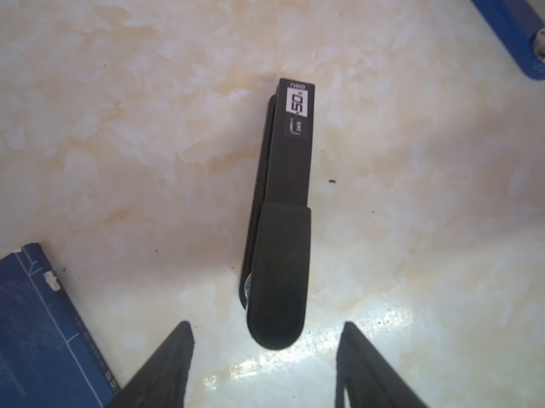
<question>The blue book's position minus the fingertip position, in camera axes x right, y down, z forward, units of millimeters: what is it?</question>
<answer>-162, 46, 62</answer>
